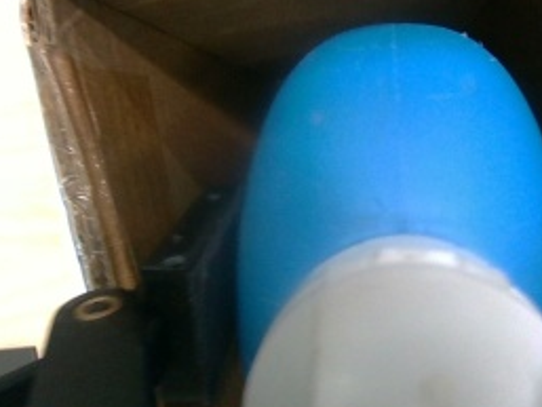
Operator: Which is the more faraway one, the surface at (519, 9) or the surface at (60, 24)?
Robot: the surface at (519, 9)
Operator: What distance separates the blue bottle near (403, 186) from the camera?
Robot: 6.8 cm
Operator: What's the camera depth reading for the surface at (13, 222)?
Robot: 30.3 cm
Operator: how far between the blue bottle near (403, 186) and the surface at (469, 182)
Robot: 1.1 cm
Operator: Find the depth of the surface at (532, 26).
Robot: 10.4 cm
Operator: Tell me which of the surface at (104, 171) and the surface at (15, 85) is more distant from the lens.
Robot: the surface at (15, 85)
